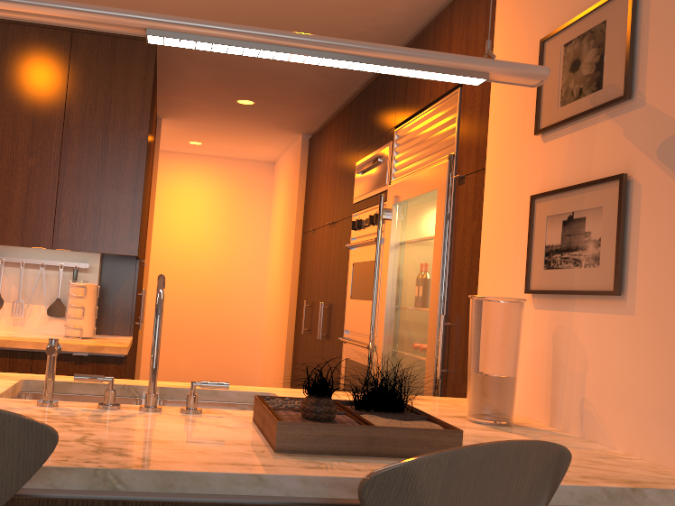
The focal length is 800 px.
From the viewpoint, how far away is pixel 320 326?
5.45m

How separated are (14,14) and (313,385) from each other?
1129 mm

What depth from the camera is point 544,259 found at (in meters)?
2.35

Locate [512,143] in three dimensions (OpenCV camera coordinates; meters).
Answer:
(0.58, -0.36, 2.68)

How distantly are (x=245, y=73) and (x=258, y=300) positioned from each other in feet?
11.8

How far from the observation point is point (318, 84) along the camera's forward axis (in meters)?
5.14

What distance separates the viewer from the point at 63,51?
419 centimetres

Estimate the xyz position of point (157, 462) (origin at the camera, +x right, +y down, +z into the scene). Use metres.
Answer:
(-0.32, 0.37, 1.39)

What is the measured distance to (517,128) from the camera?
265 cm

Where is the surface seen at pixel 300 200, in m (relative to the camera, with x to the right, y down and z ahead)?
(-0.31, -0.44, 6.72)

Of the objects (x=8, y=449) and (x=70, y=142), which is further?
(x=70, y=142)

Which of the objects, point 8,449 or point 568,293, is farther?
point 568,293

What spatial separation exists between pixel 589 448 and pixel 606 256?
0.47 metres

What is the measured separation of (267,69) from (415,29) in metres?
1.21

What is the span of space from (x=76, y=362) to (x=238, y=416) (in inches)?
82.6

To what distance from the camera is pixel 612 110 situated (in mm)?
2096

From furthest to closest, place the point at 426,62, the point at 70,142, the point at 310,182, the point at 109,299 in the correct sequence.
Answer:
the point at 310,182, the point at 109,299, the point at 70,142, the point at 426,62

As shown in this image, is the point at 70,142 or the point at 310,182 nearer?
the point at 70,142

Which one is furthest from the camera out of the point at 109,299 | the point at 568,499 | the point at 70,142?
the point at 109,299

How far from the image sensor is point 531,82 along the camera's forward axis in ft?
7.11

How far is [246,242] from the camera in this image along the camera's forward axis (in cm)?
820

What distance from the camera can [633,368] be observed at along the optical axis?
1.91 m

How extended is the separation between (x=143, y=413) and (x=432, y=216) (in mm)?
1911
